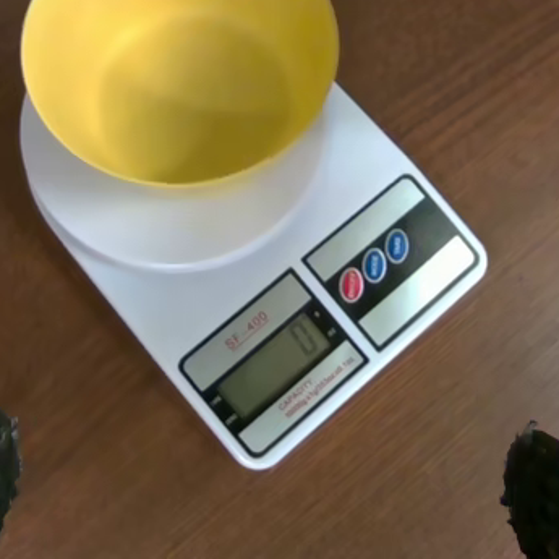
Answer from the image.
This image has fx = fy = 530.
side offset from the fingertips to the white scale at (402, 284) (cm; count left as positive) = -6.2
the white scale at (402, 284) along-axis offset from the gripper tips (cm) = 14.8
Cam view up-or-down from the tool axis for the pale-yellow bowl at (177, 75) = up
the pale-yellow bowl at (177, 75) L/R of the jaws = left
